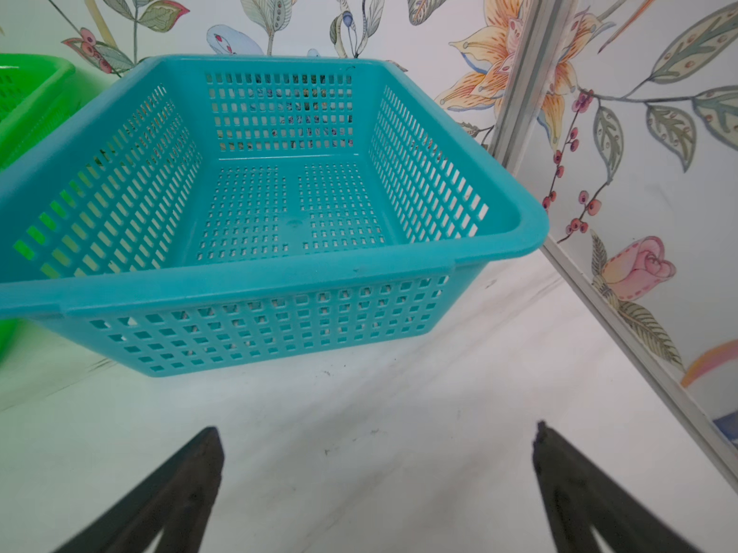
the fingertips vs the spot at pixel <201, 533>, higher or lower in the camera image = higher
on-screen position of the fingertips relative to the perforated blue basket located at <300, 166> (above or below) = below
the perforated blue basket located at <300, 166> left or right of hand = left
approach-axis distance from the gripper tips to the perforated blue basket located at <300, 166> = 13.6 in
